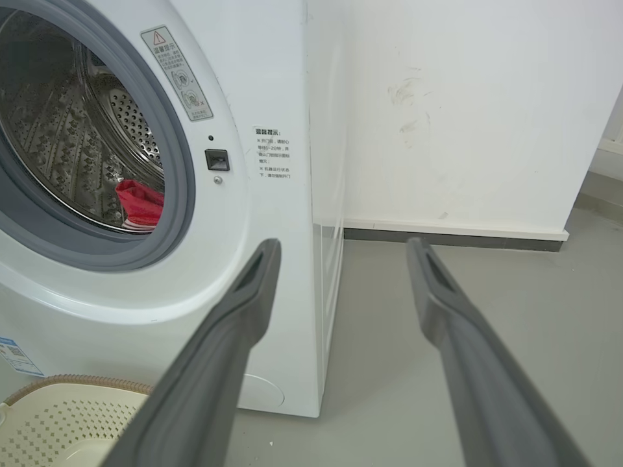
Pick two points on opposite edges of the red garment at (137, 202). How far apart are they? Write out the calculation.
Real size ~ 6.2 cm
Endpoints: (129, 219), (146, 186)
Size in pixels = sqrt((146 - 129)**2 + (219 - 186)**2) = 37 px
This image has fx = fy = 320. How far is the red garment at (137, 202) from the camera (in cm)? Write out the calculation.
Depth = focal length * real size / size in pixels = 320 * 6.2 / 37 = 53.6 cm
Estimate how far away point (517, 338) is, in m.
0.72
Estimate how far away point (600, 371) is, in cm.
65.1
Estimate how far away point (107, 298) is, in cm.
46.8
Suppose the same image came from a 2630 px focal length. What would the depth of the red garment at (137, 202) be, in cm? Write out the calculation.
Depth = focal length * real size / size in pixels = 2630 * 6.2 / 37 = 440.7 cm
